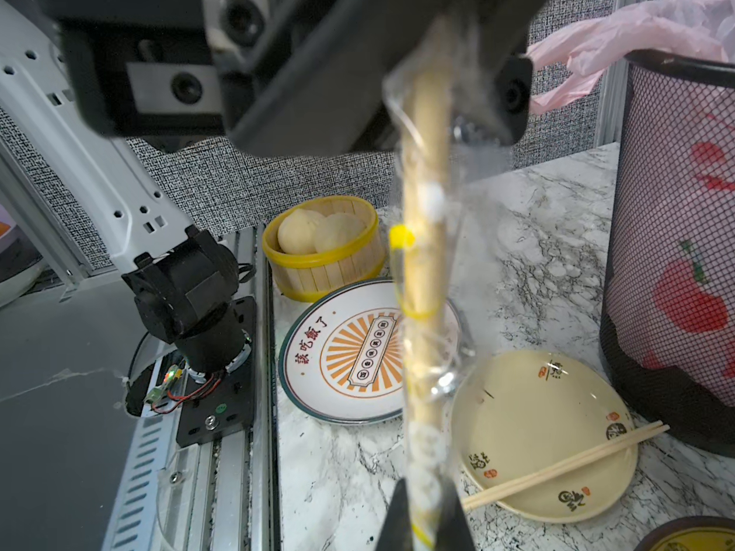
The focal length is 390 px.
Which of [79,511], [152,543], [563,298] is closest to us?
[152,543]

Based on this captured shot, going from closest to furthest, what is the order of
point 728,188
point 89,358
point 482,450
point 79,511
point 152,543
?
point 728,188, point 482,450, point 152,543, point 79,511, point 89,358

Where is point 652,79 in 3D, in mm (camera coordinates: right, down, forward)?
(167, -108, 208)

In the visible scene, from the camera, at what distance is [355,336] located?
47.5cm

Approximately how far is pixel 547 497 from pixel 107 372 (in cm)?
51.4

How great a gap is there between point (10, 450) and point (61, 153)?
1.018ft

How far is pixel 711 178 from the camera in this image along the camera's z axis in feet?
0.633

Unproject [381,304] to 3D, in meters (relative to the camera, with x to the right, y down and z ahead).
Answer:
(0.021, 0.034, 0.506)

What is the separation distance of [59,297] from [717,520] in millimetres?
863

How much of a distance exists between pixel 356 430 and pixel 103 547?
21.6 cm

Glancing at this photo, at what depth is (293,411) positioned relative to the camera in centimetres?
41.8

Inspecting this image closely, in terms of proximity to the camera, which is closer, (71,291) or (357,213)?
(357,213)

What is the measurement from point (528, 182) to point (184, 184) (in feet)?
1.985

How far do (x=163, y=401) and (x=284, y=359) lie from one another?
5.37 inches

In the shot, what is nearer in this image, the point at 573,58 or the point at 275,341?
the point at 573,58

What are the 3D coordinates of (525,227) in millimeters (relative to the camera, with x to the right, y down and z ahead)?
(253, -71, 593)

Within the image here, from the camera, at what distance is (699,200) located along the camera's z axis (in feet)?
0.666

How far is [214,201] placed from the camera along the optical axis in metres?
0.739

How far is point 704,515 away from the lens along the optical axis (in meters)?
0.239

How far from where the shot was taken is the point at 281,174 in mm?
735

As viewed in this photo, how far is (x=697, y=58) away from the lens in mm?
182

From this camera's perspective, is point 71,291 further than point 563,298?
Yes

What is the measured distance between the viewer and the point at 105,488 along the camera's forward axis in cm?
39.9
